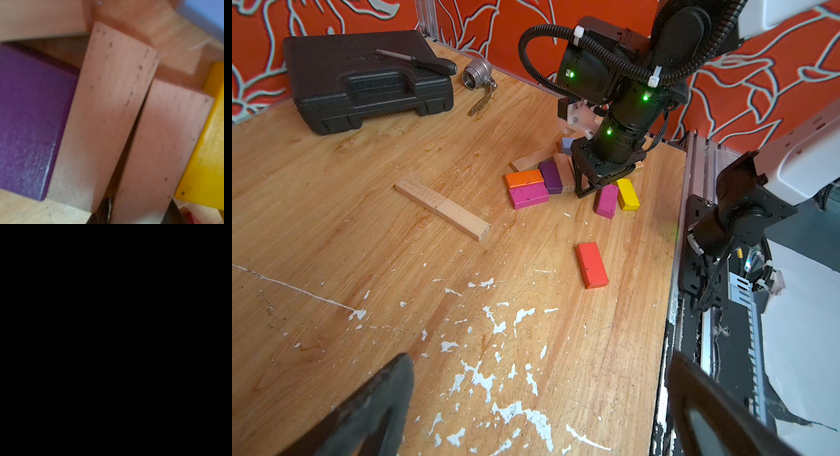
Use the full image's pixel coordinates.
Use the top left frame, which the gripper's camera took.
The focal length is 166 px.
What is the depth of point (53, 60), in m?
0.07
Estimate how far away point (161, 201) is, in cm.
7.6
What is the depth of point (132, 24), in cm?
6.8
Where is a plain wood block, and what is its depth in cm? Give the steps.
Position in the image: (160, 152)
Edges: (129, 153), (184, 171)
Apparent size = sqrt((184 - 129)^2 + (171 - 153)^2) = 58 px
True size ≈ 2.5 cm
Depth = focal length * true size / apparent size = 166 * 2.5 / 58 = 7.2 cm
